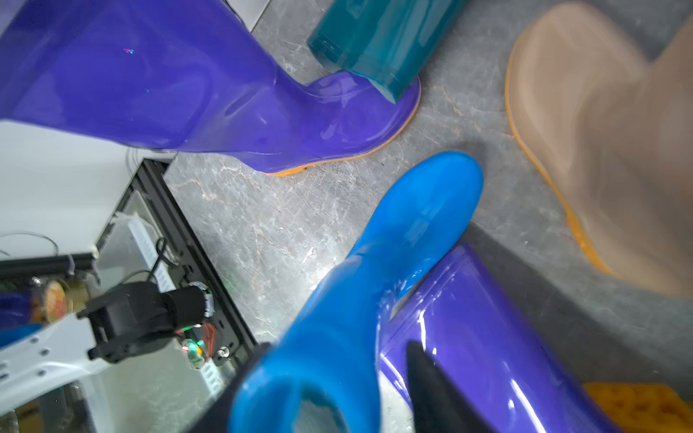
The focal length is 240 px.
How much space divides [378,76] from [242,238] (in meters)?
0.303

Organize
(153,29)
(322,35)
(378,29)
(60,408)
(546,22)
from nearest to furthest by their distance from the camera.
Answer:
(153,29) → (546,22) → (378,29) → (322,35) → (60,408)

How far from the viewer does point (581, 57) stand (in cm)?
19.8

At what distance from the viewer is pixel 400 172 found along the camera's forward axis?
0.997 ft

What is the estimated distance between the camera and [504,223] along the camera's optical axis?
0.259 m

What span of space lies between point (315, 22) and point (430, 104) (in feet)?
0.704

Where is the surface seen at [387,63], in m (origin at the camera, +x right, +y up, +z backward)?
(0.051, 0.151, -0.258)

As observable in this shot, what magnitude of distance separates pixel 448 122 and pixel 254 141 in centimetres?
21.9

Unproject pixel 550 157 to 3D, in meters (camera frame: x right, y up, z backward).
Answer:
(0.189, 0.048, -0.216)

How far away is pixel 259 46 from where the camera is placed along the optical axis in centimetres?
18.5

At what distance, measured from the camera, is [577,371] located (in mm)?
232

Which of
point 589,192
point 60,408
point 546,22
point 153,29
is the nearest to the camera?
point 153,29

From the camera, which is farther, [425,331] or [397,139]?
[397,139]

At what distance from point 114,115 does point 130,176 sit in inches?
18.44

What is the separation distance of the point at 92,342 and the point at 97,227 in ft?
1.271

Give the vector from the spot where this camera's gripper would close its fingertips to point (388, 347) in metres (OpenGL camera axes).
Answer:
(0.056, -0.091, -0.183)

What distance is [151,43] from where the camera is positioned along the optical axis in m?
0.133

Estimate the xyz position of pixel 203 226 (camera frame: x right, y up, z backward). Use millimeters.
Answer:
(-246, -18, -437)

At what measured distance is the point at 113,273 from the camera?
539 mm

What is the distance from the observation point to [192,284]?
0.416 meters

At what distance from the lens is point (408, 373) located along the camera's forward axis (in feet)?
0.310

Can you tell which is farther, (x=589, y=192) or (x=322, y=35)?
(x=322, y=35)

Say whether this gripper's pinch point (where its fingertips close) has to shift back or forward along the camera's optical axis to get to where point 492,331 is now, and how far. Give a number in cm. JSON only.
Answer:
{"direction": "forward", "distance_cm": 11.4}

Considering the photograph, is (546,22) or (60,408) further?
(60,408)

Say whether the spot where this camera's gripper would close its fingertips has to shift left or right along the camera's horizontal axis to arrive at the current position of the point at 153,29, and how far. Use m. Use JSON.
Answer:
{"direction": "left", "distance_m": 0.099}

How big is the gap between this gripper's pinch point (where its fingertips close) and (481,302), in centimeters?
18.1

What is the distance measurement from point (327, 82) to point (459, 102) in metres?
0.154
